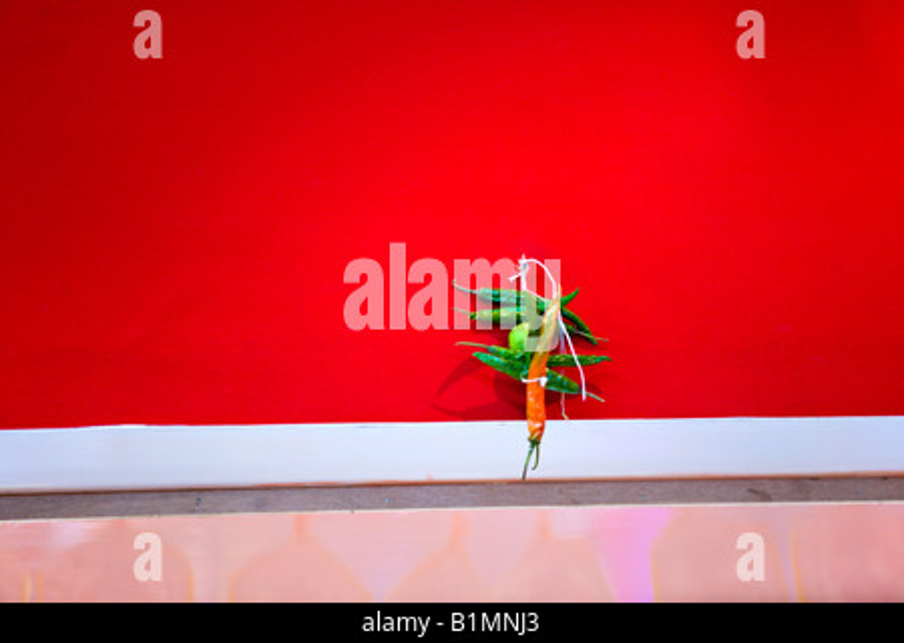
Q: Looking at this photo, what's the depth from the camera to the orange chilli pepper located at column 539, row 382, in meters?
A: 0.39 meters
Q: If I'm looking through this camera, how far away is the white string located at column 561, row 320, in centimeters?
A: 40 centimeters
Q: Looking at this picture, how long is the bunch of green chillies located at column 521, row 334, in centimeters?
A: 9 centimeters
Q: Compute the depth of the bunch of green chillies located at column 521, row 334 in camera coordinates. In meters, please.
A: 0.39 meters
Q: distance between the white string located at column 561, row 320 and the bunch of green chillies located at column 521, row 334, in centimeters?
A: 2 centimeters
